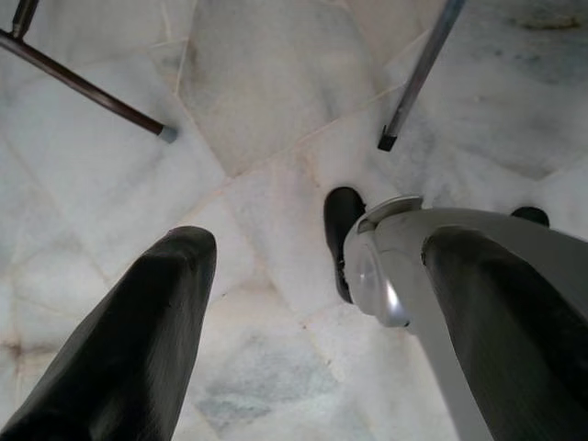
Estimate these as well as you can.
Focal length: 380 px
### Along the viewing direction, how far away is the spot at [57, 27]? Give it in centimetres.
60.6 cm.

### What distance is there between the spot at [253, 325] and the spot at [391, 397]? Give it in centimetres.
27.7 cm.

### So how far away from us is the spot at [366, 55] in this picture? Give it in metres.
0.598 m.

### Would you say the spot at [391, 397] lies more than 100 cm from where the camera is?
No.

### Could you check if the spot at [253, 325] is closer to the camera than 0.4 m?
No.

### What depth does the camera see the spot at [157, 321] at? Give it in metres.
0.061 m.

